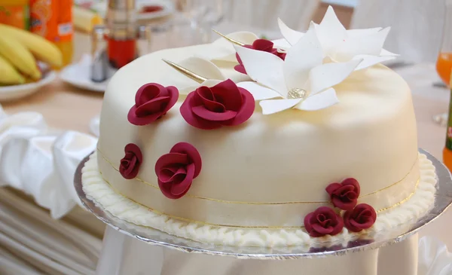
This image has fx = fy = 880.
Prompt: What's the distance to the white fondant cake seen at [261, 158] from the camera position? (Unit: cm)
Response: 75.6

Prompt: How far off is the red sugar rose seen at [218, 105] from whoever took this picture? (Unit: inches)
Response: 29.5

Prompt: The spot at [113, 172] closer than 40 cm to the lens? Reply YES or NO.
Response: NO.

